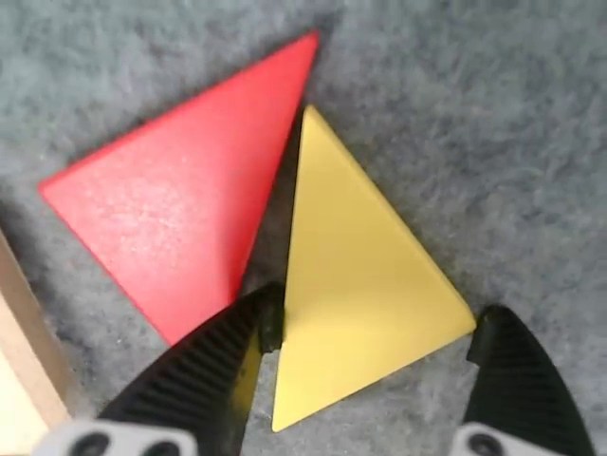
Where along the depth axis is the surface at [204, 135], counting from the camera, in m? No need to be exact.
0.09
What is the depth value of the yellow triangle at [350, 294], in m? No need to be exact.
0.11
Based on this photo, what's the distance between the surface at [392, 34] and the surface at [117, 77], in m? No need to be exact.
0.06
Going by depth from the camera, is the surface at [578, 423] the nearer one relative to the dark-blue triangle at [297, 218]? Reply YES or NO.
Dark-blue triangle not visible.
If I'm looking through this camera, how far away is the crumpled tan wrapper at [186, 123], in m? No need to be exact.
Crumpled tan wrapper not found.
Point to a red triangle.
[181, 199]
